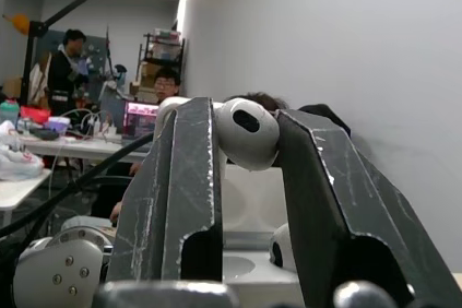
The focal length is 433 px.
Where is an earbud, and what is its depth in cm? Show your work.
Position in the image: (248, 134)
Endpoints: (246, 99), (246, 168)
Size in the image = 168 - 99 = 69 px
Physical size ~ 1.6 cm
Distance from the camera = focal length * physical size / size in the image = 433 * 1.6 / 69 = 10.0 cm
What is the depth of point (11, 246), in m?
0.26
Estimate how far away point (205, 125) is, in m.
0.08
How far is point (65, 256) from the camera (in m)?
0.24
